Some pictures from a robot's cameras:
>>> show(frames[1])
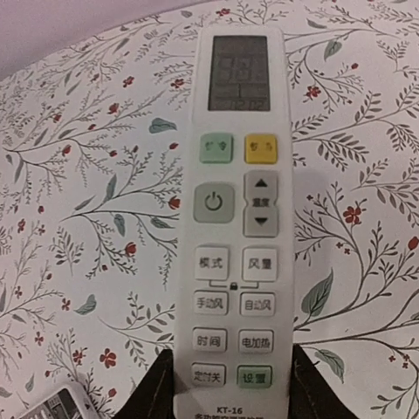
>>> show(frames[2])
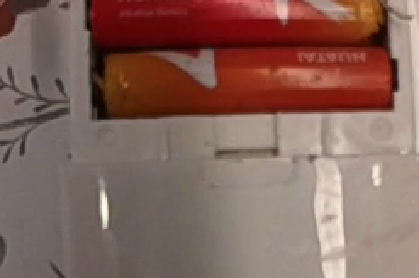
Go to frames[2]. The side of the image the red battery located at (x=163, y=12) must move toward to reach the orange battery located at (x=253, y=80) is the right.
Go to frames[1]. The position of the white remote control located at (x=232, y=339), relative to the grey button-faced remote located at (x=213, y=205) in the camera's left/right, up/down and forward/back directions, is 0.2 inches right, 1.5 inches down and 0.4 inches back.
